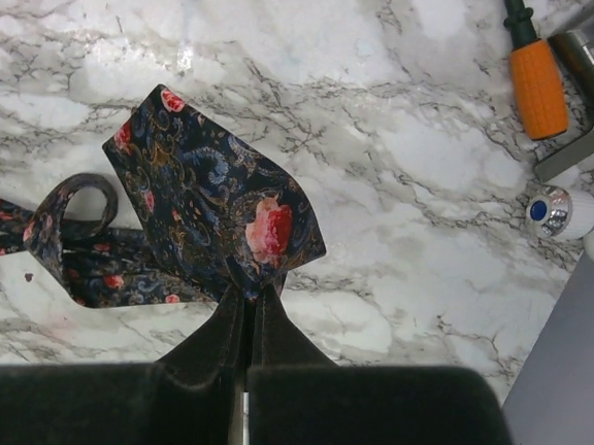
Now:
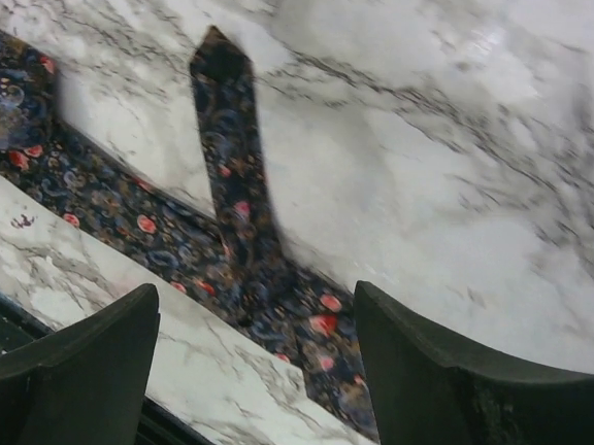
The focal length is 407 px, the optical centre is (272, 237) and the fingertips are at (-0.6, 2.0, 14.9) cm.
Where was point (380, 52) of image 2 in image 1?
[135, 84]
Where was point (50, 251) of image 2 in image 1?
out of view
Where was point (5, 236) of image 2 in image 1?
out of view
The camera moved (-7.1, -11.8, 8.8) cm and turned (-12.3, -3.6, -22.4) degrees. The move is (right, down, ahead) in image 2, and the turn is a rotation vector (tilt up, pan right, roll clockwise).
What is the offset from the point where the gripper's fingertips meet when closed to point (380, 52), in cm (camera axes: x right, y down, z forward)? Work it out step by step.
Same point in image 1: (135, 84)
Lens distortion: small
Without the rotation = (135, 84) rotated by (12.3, 3.6, 22.4) degrees = (241, -63)
Parallax in x = 241 - 380 = -139 px
Pixels from centre = 241 - 272 = -31 px
Depth = (focal length * move right - pixels from centre * move ahead) / parallax = (407 * (-7.1) - (-31) * 8.8) / (-139) = (-2889.7 - (-272.8)) / (-139) = -2616.9 / (-139) = 18.8 cm
Right of the camera ≈ 5.0 cm
Down from the camera ≈ -8.7 cm
Offset = (right, down, depth) - fingertips = (5.0, -8.7, 18.8) - (-0.6, 2.0, 14.9) = (5.6, -10.7, 3.9) cm
Between the fingers? no
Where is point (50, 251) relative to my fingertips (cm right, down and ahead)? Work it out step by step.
Same point in image 1: out of view, so can't triangulate
Estimated depth ≈ 30.9 cm
Right of the camera ≈ -17.1 cm
Down from the camera ≈ 1.1 cm
Offset = (right, down, depth) - fingertips = (-17.1, 1.1, 30.9) - (-0.6, 2.0, 14.9) = (-16.5, -0.9, 16.0) cm
Between the fingers? no
